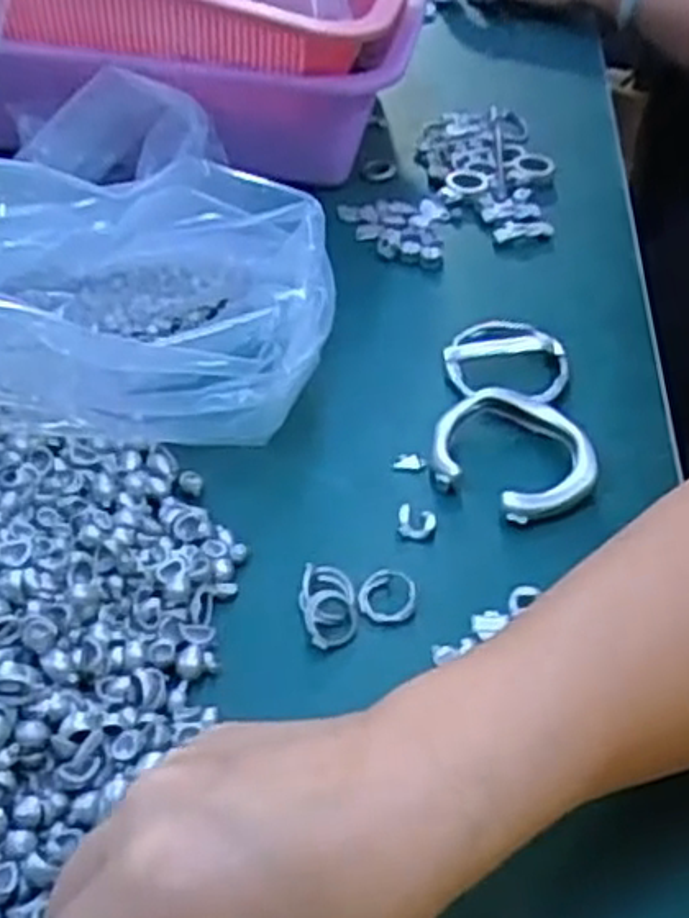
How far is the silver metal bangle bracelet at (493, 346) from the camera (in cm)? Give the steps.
Edge pixels: (442, 355), (568, 366)
Physical span ≈ 6.1 cm
Span in the image = √((568 - 442)² + (366 - 355)²) = 126 px
Focal length ≈ 1040 px
Depth = focal length × physical span / span in the image = 1040 × 6.1 / 126 = 50.3 cm
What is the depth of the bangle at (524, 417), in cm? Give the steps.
Edge pixels: (440, 417), (590, 495)
Physical span ≈ 7.3 cm
Span in the image = √((590 - 440)² + (495 - 417)²) = 169 px
Depth = focal length × physical span / span in the image = 1040 × 7.3 / 169 = 44.9 cm
